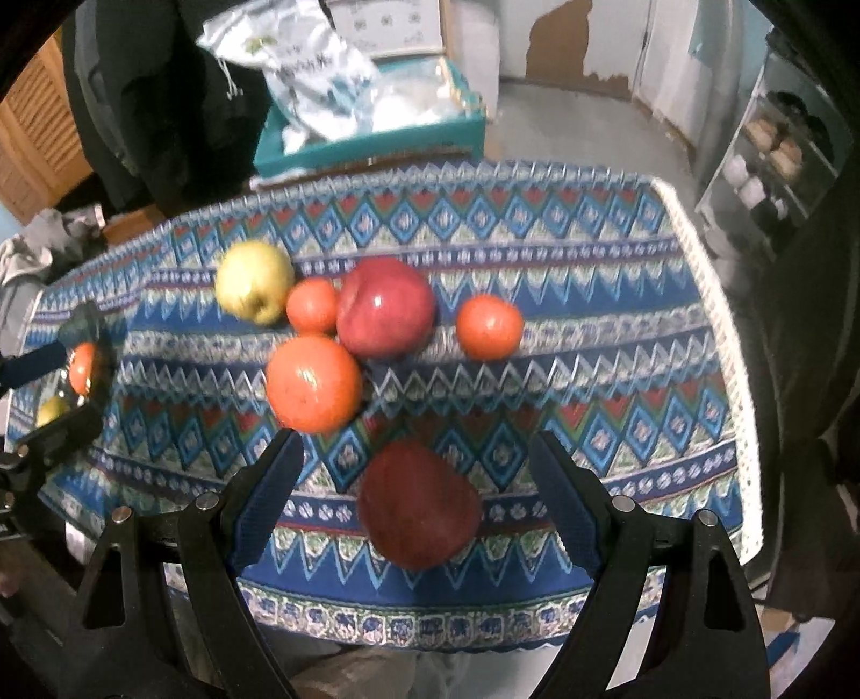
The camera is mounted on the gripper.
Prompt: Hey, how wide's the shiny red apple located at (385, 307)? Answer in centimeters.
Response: 6.7cm

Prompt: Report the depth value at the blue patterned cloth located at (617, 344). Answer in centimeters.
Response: 22.7cm

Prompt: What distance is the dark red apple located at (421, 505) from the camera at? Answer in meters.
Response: 0.142m

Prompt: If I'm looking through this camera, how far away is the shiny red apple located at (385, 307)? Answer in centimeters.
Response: 19.9cm

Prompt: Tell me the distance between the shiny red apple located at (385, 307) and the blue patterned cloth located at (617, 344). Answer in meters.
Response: 0.181m

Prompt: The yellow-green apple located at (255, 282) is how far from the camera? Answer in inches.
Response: 8.8in

